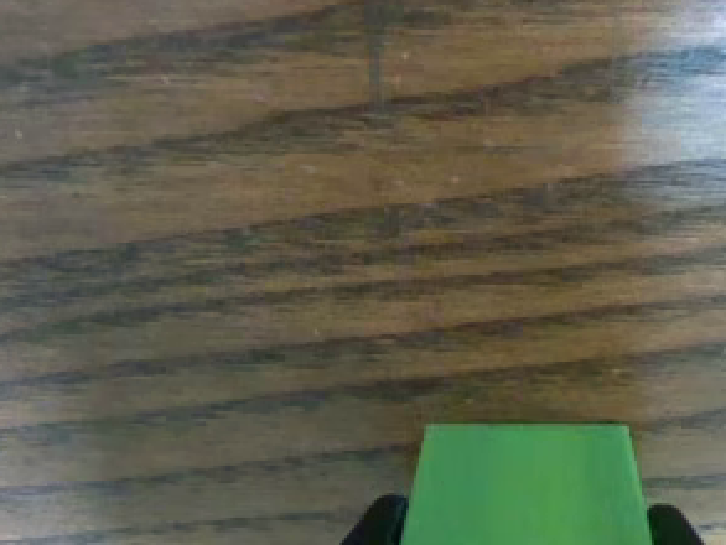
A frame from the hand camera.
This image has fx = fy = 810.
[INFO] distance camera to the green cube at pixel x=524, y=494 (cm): 8.6
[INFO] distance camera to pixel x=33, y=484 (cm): 11.4
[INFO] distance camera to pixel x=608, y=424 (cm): 9.8
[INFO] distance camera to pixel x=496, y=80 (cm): 8.6
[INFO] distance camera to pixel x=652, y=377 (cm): 9.5
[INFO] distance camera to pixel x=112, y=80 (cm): 9.3
